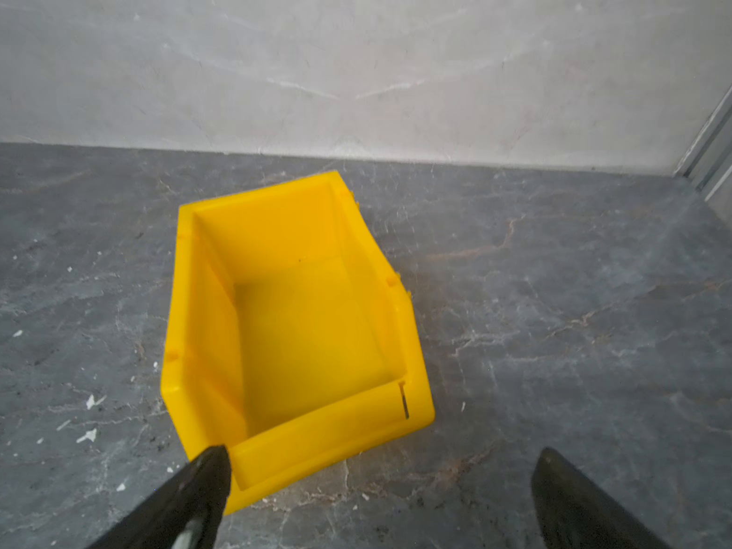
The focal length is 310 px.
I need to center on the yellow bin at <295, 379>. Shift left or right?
Left, judging by the image.
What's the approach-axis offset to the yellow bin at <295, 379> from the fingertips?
Roughly 10.8cm.
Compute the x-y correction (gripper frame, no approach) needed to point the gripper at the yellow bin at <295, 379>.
Shift 5.8cm to the left and 7.1cm down.
